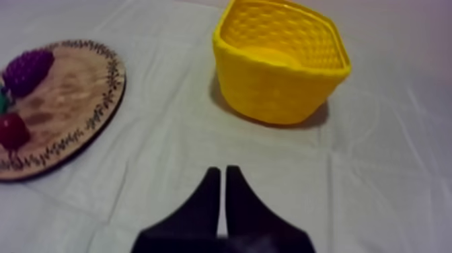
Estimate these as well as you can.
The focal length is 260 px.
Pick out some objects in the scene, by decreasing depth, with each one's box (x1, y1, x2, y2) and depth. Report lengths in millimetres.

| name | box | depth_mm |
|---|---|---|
| yellow basket | [213, 0, 351, 124] | 460 |
| round wooden plate | [0, 40, 125, 181] | 353 |
| purple toy grapes | [3, 50, 54, 98] | 310 |
| red toy cherry | [0, 113, 30, 150] | 251 |

